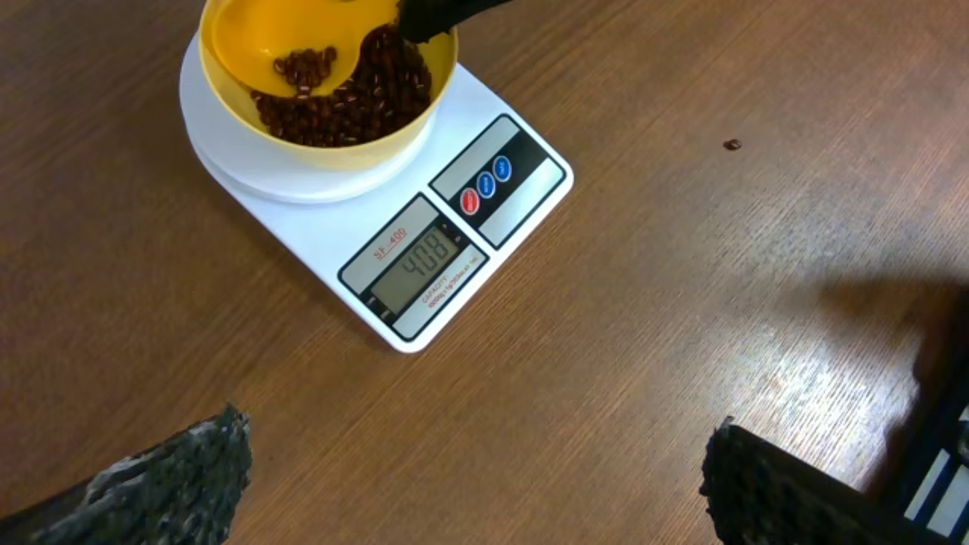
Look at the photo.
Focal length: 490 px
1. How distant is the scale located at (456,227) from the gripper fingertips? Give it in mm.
Measured from the fingertips, the scale located at (456,227) is 199 mm away.
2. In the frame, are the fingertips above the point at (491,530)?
Yes.
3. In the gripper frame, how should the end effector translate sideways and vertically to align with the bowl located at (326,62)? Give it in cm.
Aligning the claw with the bowl located at (326,62) in the gripper frame takes 8.2 cm to the left and 5.9 cm up.
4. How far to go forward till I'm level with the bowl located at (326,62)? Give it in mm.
Counting only the direction the gripper points, the bowl located at (326,62) is ahead of the jaw tips by 204 mm.
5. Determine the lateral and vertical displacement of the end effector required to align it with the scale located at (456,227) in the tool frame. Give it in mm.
The in-plane displacement from the gripper axis to the scale located at (456,227) amounts to 16 mm to the left and 29 mm down.
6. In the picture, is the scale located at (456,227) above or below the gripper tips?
In the picture, the scale located at (456,227) is above the gripper tips.
